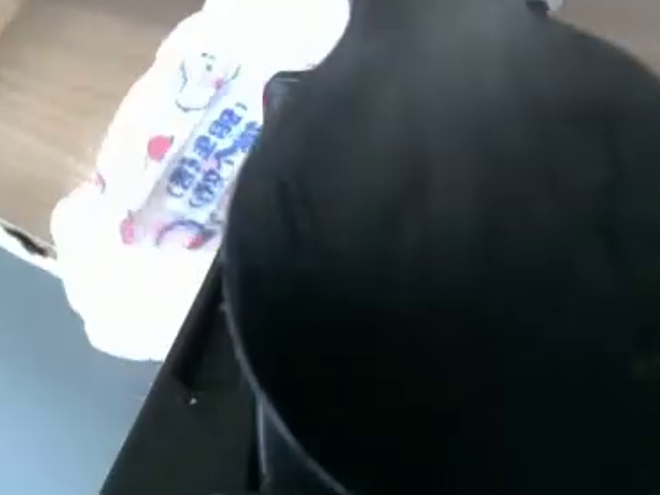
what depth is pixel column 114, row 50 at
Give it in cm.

65.2 centimeters.

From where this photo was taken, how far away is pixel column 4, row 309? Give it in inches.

57.1 inches.

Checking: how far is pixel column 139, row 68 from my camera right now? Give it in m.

0.631 meters.

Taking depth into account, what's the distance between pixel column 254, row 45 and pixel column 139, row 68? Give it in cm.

17.4 centimeters.

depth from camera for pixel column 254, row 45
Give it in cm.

52.9 centimeters.

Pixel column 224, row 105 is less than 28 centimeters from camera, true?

No.

